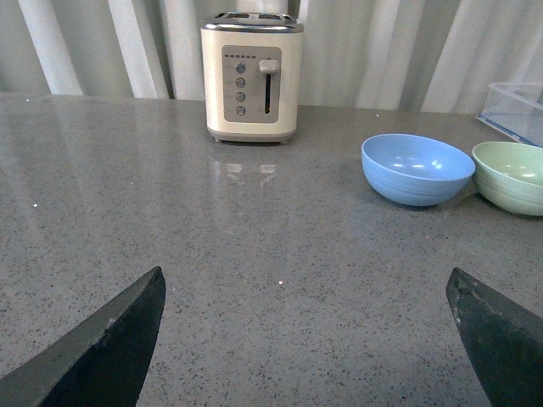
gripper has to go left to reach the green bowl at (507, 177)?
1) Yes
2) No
2) No
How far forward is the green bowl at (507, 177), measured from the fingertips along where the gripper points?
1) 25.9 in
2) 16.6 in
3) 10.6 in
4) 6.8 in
3) 10.6 in
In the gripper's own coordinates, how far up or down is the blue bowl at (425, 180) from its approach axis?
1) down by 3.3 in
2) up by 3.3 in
1) down by 3.3 in
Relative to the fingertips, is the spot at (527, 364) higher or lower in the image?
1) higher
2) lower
2) lower
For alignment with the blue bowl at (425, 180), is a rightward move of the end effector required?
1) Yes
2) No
1) Yes
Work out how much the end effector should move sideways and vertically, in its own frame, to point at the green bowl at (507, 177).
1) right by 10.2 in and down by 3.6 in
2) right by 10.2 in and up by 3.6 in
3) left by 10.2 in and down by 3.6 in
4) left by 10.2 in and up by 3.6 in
1) right by 10.2 in and down by 3.6 in
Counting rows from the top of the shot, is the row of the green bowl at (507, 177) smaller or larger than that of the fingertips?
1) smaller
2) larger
1) smaller
